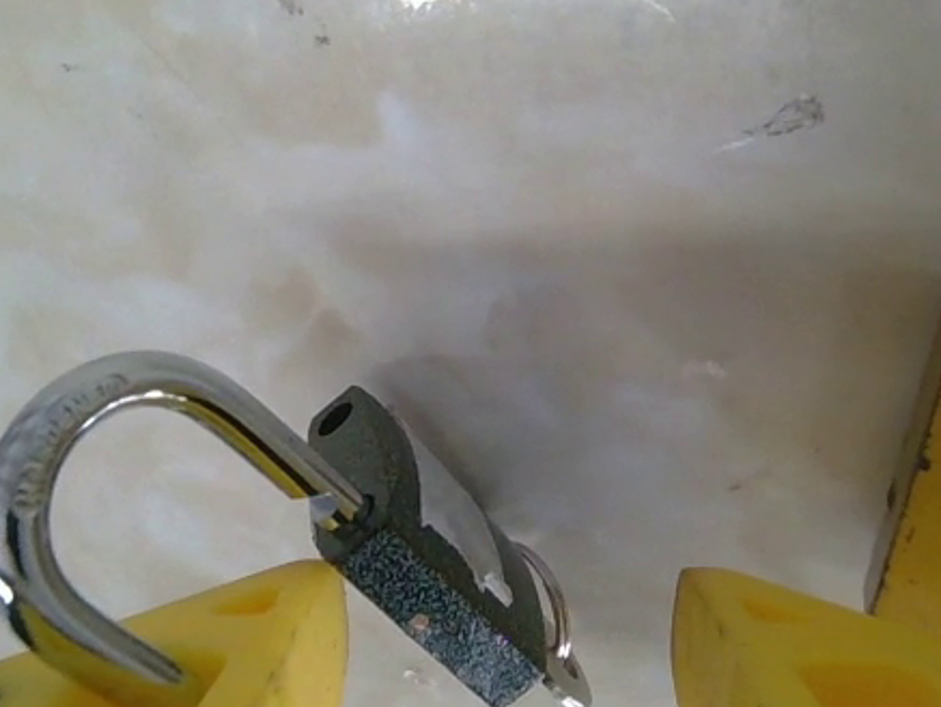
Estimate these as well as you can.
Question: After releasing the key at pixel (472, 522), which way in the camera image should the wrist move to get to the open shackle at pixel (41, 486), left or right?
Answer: Left

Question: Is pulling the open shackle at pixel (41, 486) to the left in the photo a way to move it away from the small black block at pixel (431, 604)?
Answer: Yes

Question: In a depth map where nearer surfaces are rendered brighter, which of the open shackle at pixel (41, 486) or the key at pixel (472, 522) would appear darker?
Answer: The key

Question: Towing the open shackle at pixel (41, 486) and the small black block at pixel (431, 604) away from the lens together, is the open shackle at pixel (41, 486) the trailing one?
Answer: Yes

